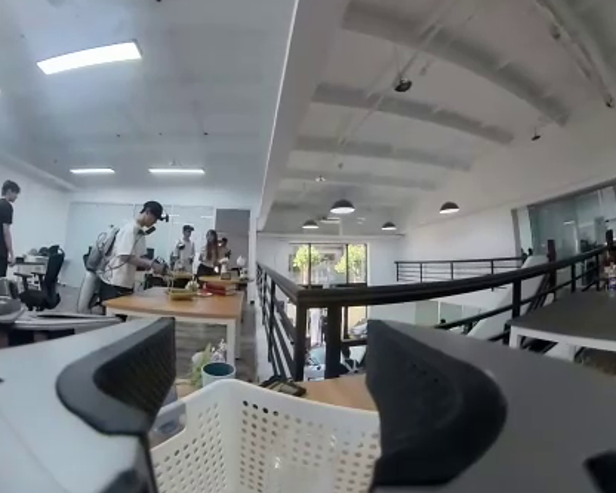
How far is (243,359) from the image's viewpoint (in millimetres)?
2358

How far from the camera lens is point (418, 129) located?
3994 mm

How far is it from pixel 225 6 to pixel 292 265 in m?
5.45

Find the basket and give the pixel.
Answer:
(231, 430)

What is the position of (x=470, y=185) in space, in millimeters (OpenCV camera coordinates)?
(4299, -1443, 5283)

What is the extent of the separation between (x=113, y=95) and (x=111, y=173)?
3096mm

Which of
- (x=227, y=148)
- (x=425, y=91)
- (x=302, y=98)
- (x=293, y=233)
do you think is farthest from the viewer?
(x=293, y=233)

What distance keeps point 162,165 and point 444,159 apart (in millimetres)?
7229

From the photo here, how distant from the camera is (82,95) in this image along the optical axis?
2.10m

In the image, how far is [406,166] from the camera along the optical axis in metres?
5.47

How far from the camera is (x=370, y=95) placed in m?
3.08

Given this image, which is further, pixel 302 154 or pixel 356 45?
pixel 302 154

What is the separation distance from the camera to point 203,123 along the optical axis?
358.9cm

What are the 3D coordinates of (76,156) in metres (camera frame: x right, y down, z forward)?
(-6.211, -2.285, 3.840)

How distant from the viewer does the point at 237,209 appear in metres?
5.34

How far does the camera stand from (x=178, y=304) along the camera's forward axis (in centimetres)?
152.8

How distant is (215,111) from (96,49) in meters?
2.47

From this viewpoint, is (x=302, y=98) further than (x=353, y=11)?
No
